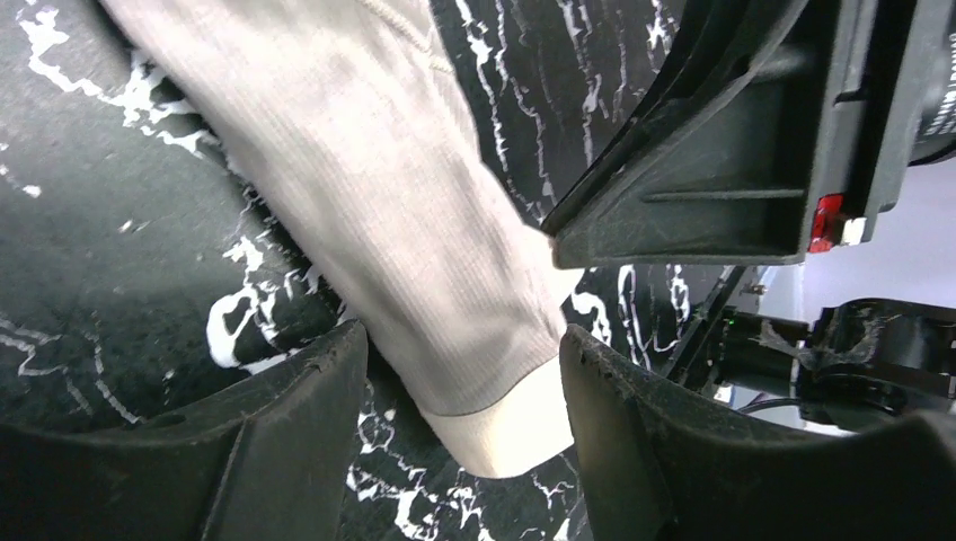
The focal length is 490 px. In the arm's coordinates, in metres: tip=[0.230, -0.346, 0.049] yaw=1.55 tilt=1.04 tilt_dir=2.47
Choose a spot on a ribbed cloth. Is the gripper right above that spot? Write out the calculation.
Ribbed cloth: at (317, 81)
Where the gripper would land: (458, 332)
Gap right in the picture ≈ -0.040 m
Gap up in the picture ≈ 0.068 m
Picture right, in the arm's axes = (cos(yaw), sin(yaw)) = (cos(1.55), sin(1.55)) = (0.021, 1.000)
Picture up, in the arm's axes = (-sin(yaw), cos(yaw)) = (-1.000, 0.021)
Move = gap right × picture right + gap up × picture up = -0.040 × (0.021, 1.000) + 0.068 × (-1.000, 0.021) = (-0.069, -0.039) m
New position = tip + move = (0.230, -0.346) + (-0.069, -0.039) = (0.161, -0.385) m
Length of the move = √((-0.069)² + (-0.039)²) = 0.079 m
Lined up (within 0.02 m)? 0.079 ≥ 0.02, so no
